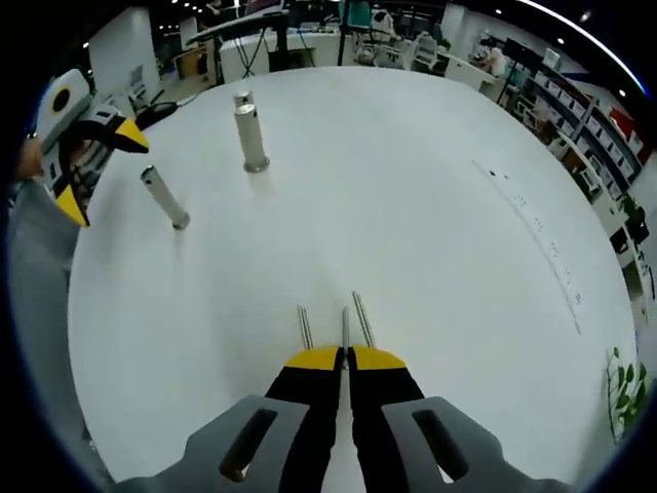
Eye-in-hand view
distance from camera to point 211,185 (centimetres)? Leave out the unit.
17.8

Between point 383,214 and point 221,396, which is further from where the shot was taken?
point 383,214

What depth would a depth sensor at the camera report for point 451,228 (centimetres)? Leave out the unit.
17.6

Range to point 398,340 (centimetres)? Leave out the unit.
12.7

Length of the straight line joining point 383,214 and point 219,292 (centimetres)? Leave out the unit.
13.9

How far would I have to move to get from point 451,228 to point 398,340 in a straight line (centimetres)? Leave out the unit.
11.1

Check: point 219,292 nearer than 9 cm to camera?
Nope.

